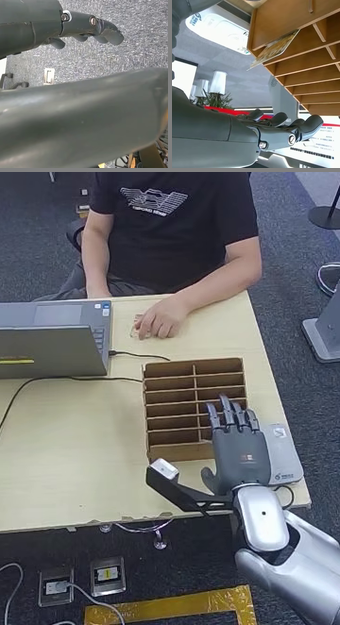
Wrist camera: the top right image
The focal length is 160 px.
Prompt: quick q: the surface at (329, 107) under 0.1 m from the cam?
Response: no

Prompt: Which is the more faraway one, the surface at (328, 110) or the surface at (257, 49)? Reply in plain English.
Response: Of the two, the surface at (328, 110) and the surface at (257, 49), the farther is the surface at (328, 110).

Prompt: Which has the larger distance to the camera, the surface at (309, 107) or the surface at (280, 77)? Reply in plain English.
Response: Measured from the camera, the farther of the surface at (309, 107) and the surface at (280, 77) is the surface at (309, 107).

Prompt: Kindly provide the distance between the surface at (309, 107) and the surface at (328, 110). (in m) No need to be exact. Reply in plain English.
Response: The direct distance between the surface at (309, 107) and the surface at (328, 110) works out to 0.04 m.

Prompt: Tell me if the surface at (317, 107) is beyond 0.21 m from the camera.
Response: yes

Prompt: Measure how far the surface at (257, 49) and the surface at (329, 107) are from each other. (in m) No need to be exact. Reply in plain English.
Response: The actual distance between the surface at (257, 49) and the surface at (329, 107) is close to 0.16 m.

